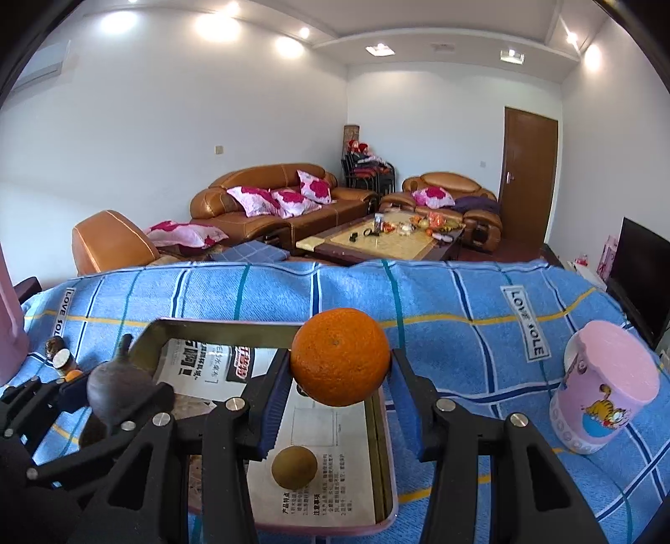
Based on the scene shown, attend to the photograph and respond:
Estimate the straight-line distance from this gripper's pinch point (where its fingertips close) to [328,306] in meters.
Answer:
0.12

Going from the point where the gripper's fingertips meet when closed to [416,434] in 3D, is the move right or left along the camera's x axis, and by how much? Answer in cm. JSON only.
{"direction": "right", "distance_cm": 2.3}

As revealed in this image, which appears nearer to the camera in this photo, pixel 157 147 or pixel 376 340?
pixel 376 340

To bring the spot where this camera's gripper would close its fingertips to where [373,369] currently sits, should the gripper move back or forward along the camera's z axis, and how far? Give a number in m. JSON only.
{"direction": "back", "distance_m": 0.026}

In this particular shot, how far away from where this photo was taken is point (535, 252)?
2.85m

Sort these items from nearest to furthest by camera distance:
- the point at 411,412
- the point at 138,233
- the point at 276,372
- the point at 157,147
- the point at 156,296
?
the point at 411,412, the point at 276,372, the point at 156,296, the point at 138,233, the point at 157,147

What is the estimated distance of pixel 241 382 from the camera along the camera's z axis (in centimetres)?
19.7

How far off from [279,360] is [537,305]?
292 mm

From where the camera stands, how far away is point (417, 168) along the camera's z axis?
3.60 m

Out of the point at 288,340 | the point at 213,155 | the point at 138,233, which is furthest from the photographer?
the point at 213,155

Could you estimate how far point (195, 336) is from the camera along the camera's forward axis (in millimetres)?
207

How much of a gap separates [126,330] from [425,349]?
1.046 ft

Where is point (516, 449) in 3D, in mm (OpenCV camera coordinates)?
(51, 46, 49)

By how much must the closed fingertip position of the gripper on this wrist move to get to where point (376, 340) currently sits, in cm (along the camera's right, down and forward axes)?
(1.6, -1.4, -1.9)

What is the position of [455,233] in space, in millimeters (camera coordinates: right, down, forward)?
(879, -409, 1759)

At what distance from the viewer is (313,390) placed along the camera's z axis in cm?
10.3

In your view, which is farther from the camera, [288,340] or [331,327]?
[288,340]

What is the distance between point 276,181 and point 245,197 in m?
0.70

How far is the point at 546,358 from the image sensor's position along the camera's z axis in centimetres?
19.6

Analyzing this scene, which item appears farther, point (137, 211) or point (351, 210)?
point (351, 210)

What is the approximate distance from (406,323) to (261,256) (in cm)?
117.7

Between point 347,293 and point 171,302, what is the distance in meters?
0.19

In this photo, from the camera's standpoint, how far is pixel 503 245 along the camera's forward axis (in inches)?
114.92

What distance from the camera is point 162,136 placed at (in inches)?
62.21

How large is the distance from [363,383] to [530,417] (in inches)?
7.07

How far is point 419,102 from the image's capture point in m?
3.13

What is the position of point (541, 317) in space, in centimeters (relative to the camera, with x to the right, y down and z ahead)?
(23.4, 3.3, 22.6)
